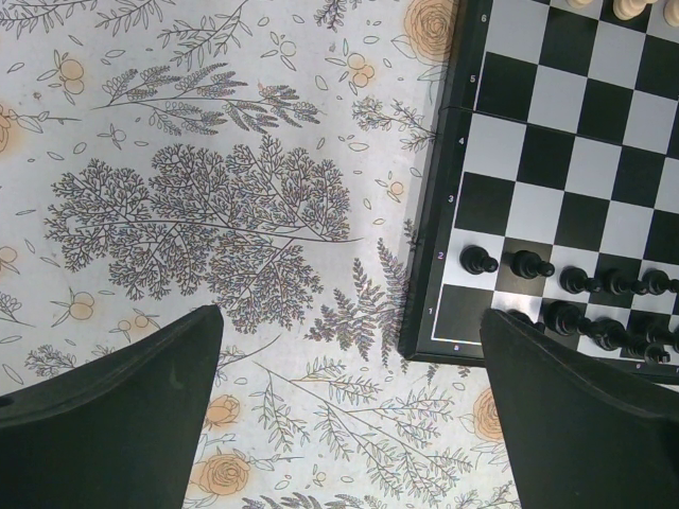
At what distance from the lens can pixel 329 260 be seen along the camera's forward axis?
258 millimetres

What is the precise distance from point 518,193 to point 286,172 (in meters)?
0.129

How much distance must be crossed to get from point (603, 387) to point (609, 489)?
0.017 meters

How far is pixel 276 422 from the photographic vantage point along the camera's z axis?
26.5 cm

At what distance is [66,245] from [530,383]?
22.9cm

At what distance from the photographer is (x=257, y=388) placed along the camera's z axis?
10.28 inches

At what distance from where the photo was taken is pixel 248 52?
0.238 m

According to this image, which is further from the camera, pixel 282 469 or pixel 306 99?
pixel 282 469

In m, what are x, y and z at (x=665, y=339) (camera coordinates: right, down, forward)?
(0.198, 0.052, 0.265)

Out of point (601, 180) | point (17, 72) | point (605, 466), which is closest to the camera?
point (605, 466)

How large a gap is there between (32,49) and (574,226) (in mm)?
298

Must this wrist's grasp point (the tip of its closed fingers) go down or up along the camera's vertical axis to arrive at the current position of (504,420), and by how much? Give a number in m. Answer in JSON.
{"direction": "down", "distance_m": 0.026}

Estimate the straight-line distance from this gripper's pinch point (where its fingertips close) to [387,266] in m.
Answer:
0.118

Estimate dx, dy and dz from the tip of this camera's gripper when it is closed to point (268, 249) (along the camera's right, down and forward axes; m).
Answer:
(-0.043, -0.023, 0.103)

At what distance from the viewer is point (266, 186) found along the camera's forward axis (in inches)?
9.75

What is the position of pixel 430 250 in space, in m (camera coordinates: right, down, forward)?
(0.050, -0.002, 0.251)

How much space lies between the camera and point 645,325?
0.276 m

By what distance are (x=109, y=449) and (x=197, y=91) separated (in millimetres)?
196

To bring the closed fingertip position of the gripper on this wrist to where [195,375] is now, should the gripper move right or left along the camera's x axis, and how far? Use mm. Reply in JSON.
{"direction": "left", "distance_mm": 44}

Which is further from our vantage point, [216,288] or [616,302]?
[616,302]

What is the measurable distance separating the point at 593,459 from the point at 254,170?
20.7 cm

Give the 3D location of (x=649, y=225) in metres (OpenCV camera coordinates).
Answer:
(0.189, -0.018, 0.268)

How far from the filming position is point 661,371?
283 mm

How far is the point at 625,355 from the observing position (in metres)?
0.277

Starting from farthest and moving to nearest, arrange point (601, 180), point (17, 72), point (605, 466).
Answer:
point (601, 180) > point (17, 72) > point (605, 466)

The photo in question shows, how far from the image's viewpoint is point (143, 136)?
0.772 feet
